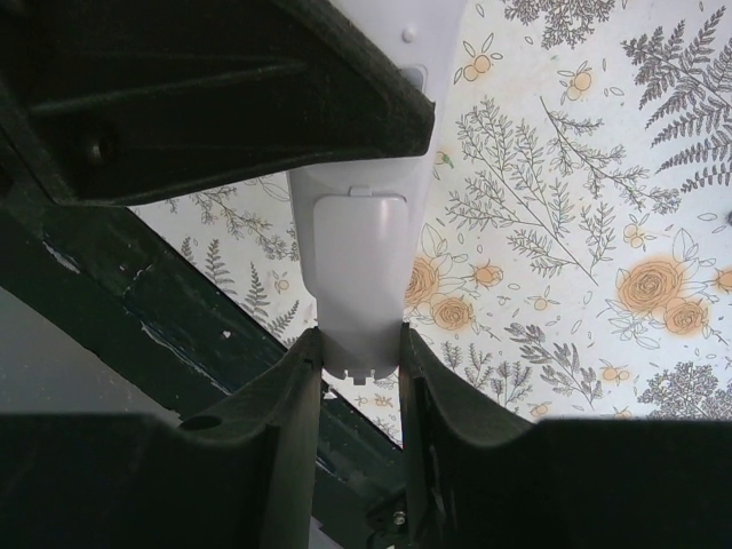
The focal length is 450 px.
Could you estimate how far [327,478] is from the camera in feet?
1.350

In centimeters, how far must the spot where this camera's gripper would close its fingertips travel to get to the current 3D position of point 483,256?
18.6

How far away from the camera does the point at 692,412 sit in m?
0.364

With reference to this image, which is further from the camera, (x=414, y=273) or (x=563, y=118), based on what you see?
(x=414, y=273)

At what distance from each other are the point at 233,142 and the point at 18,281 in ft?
1.080

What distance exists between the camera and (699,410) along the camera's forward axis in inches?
14.28

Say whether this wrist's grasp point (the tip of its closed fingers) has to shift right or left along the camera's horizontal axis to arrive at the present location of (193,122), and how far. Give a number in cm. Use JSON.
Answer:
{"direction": "left", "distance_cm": 3.5}

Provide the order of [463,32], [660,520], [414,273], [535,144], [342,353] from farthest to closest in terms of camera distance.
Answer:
[414,273] > [535,144] > [463,32] > [342,353] > [660,520]

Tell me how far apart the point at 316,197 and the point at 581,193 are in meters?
0.227

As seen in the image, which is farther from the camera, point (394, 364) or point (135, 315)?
point (135, 315)

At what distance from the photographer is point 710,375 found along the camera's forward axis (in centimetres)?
34.8

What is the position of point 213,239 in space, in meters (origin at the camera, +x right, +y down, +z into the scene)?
(-0.107, -0.028, 0.313)

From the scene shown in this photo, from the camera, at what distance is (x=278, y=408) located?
0.081 m

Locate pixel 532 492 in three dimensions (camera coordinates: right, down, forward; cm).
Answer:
(1.4, 1.8, 3.7)

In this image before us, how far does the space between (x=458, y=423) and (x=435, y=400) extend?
1.4cm

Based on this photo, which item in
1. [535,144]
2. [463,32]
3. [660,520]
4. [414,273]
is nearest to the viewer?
[660,520]

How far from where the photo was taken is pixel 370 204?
0.127 meters

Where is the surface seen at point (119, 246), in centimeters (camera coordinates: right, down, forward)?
(-17.7, -2.4, 31.9)

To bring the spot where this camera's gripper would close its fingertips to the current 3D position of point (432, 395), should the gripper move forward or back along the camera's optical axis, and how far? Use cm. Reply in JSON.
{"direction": "back", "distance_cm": 6.1}

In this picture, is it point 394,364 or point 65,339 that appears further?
point 65,339

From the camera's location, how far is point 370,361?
0.155 metres

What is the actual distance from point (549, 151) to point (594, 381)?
0.189 metres

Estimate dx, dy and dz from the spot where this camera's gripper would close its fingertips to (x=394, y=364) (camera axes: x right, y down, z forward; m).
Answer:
(0.011, 0.010, 0.006)

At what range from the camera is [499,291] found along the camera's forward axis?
32.3 centimetres

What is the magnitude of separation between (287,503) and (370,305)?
7.7 centimetres

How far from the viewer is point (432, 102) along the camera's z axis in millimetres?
102

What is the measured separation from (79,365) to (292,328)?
182 millimetres
